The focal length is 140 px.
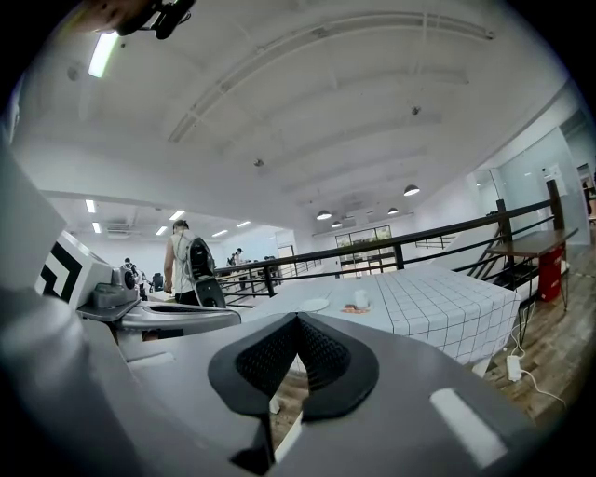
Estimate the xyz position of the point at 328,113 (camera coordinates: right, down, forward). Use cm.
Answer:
(56.9, -241.9, 209.1)

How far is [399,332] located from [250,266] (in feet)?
5.297

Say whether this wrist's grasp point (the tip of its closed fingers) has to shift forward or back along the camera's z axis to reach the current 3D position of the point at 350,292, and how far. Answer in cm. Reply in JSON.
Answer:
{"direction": "forward", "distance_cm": 64.3}

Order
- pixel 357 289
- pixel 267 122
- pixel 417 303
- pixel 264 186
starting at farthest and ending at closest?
1. pixel 264 186
2. pixel 267 122
3. pixel 357 289
4. pixel 417 303

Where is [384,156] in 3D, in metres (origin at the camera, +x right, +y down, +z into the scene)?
(2.413, -2.361, 3.248)

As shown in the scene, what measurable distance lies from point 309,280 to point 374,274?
1.861 feet

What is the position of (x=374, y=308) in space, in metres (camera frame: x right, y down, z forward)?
(0.305, 0.270, 0.488)

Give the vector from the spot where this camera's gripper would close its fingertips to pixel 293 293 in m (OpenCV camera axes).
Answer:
(-0.024, 0.311, 0.843)

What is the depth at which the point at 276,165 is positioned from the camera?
333.9 centimetres

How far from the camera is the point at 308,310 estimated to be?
59.7 centimetres

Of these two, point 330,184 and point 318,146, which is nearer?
point 318,146

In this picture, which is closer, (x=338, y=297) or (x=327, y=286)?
(x=338, y=297)

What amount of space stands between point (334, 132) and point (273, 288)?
10.673ft

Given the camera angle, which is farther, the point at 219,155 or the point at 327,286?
the point at 219,155

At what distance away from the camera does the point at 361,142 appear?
2.810m

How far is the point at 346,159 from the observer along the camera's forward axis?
3407 millimetres

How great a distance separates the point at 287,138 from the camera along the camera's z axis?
101.84 inches

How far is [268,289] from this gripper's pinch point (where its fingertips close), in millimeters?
1578

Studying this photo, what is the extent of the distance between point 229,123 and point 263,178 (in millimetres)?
1889

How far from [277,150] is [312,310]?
3.333 meters

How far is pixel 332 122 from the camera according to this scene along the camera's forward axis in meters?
2.310

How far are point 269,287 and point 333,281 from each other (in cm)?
81.8

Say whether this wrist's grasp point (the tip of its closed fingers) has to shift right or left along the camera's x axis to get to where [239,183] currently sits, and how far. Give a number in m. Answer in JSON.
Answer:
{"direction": "left", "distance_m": 1.408}

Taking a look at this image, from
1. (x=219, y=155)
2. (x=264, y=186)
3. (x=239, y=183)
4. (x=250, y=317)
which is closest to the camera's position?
(x=250, y=317)

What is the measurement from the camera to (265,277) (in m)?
1.586

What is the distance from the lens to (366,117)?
2162 mm

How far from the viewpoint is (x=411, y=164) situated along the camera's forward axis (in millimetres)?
3404
